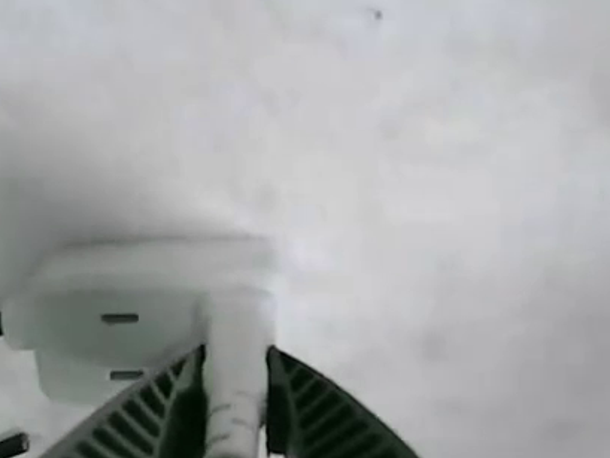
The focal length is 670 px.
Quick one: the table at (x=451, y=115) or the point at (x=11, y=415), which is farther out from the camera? the point at (x=11, y=415)
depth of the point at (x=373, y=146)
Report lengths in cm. approx. 13.0 centimeters
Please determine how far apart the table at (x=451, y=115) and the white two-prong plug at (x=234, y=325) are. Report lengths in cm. approx. 5.6 centimeters
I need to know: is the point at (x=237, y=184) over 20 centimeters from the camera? no
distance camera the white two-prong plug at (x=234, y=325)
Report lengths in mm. approx. 125 millimeters
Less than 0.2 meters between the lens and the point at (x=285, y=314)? yes
